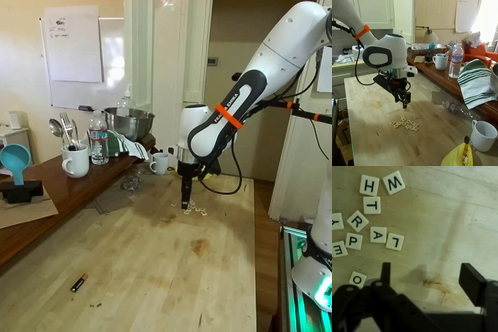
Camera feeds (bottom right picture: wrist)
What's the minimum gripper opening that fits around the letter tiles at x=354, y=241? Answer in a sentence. The physical width of the letter tiles at x=354, y=241 comes out to 1.9cm.
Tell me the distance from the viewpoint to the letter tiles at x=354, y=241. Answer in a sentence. From where the picture was taken, the letter tiles at x=354, y=241 is about 21.4cm away.
